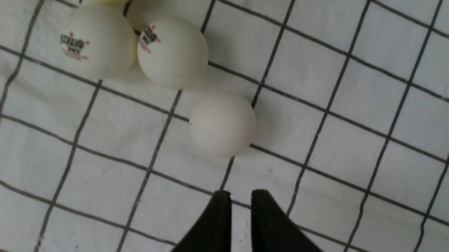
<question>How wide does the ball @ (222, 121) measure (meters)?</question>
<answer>0.039</answer>
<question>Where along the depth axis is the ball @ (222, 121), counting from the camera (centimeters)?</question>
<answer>17.9</answer>
